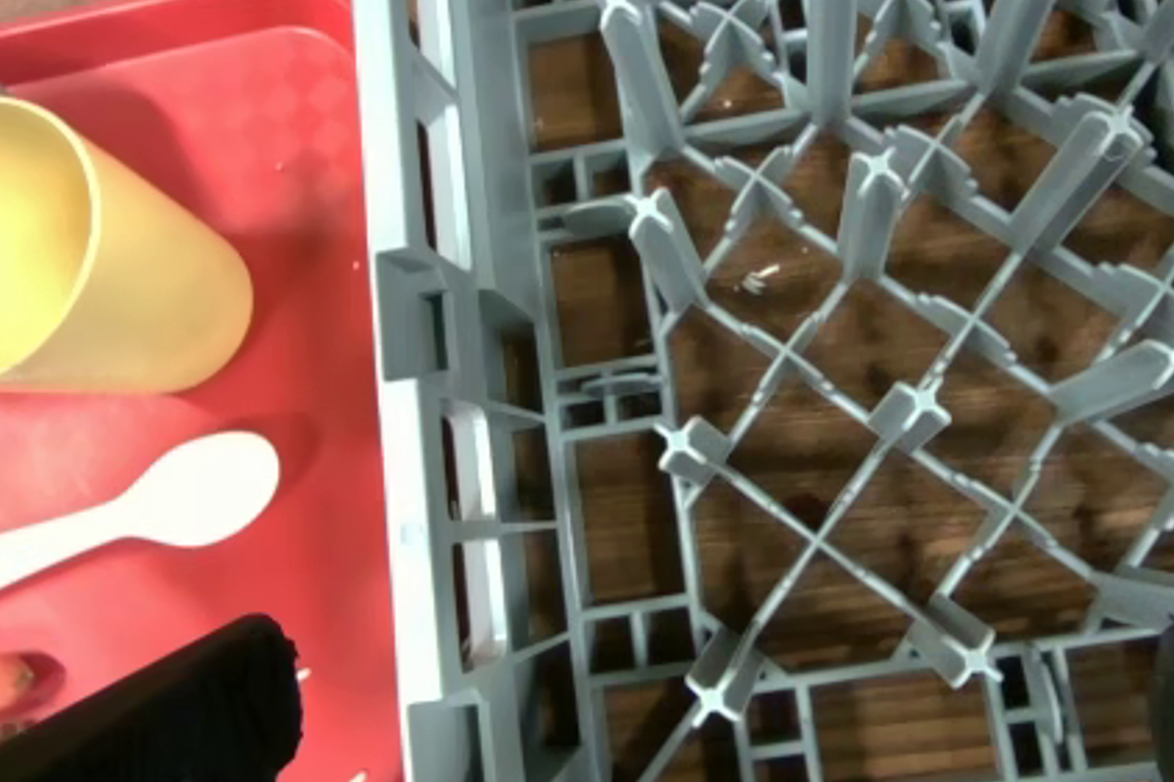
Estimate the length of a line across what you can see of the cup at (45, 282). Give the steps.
Physical size ≈ 7.2 cm
Endpoints: (45, 112), (45, 388)
Size in the image = 388 − 112 = 276 px
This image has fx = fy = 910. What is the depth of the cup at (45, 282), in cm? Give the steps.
Distance from the camera = focal length × physical size / size in the image = 910 × 7.2 / 276 = 23.7 cm
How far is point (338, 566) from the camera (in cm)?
28.8
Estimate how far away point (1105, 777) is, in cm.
24.4
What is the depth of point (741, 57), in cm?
28.8
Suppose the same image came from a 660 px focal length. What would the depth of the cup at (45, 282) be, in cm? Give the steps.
Distance from the camera = focal length × physical size / size in the image = 660 × 7.2 / 276 = 17.2 cm
